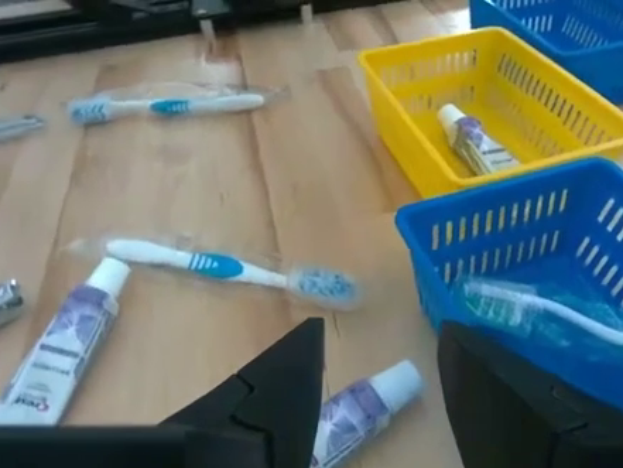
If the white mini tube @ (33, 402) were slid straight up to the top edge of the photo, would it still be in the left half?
yes

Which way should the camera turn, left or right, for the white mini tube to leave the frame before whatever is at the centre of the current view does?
right

